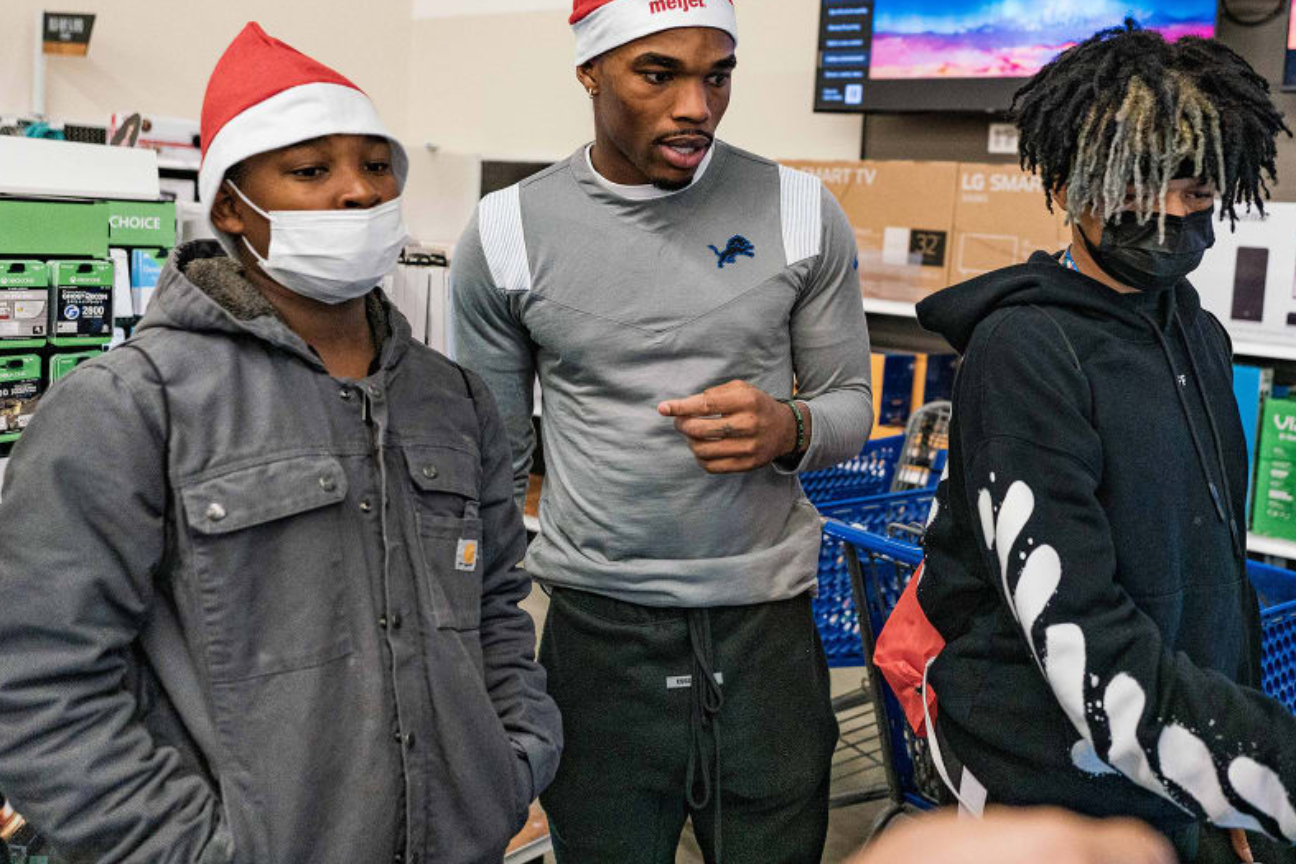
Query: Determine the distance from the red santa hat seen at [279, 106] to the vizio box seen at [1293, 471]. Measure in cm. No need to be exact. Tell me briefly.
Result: They're about 240 cm apart.
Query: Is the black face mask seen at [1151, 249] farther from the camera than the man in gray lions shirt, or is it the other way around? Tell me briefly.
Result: The man in gray lions shirt is the farther one.
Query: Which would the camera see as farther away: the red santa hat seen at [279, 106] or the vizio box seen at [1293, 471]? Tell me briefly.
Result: the vizio box
